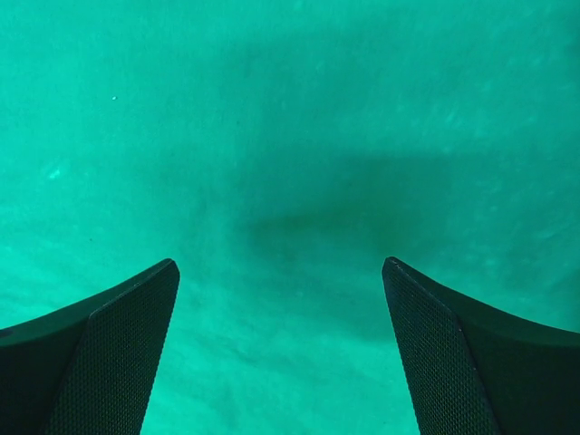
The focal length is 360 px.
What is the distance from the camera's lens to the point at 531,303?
16.4cm

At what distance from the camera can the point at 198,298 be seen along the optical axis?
20.5 centimetres

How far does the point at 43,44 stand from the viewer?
0.562ft

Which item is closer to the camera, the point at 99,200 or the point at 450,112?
the point at 450,112

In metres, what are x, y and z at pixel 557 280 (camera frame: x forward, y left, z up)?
(0.158, -0.119, -0.027)

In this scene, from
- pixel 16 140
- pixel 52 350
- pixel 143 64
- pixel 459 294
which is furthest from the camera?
pixel 16 140

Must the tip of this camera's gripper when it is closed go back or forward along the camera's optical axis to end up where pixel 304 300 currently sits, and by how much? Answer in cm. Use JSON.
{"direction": "forward", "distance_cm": 4.1}

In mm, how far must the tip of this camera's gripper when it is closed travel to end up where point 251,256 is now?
41

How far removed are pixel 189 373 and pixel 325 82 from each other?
0.633 ft

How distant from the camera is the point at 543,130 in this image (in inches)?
5.47

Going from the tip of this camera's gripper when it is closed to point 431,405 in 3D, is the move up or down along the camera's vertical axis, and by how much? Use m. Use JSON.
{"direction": "down", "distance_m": 0.032}

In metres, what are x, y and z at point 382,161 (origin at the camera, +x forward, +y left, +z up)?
(0.157, -0.040, 0.025)

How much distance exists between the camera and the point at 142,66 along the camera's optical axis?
0.541ft

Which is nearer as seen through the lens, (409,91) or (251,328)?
(409,91)

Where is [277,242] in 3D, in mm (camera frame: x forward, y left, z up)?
(181, 7, -12)

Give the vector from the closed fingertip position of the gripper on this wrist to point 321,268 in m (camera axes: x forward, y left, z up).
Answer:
(0.032, -0.021, -0.005)

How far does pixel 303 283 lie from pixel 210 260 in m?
0.052

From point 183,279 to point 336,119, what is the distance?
12.2 centimetres

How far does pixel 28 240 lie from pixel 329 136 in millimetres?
196

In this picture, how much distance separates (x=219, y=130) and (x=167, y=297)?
8.0cm

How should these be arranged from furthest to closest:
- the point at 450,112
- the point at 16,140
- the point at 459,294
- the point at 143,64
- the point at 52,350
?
the point at 16,140
the point at 143,64
the point at 450,112
the point at 459,294
the point at 52,350

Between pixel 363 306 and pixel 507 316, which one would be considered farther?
pixel 363 306

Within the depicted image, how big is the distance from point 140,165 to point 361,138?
0.112 metres

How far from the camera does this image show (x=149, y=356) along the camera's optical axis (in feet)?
0.396

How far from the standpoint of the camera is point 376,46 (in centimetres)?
14.2

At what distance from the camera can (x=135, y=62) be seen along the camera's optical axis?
16.5cm

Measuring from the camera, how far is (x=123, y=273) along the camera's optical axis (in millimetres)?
210
